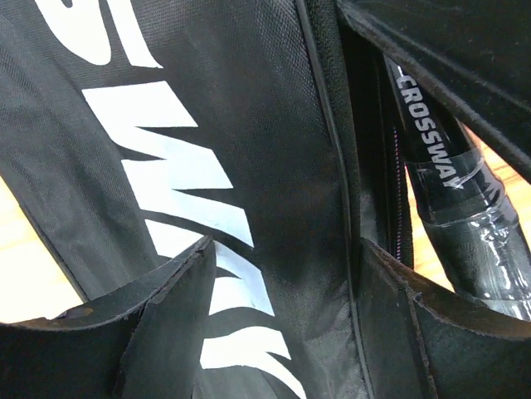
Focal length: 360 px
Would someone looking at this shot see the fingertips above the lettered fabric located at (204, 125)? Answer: no
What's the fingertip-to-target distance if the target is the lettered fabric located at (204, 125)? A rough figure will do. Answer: 2 in
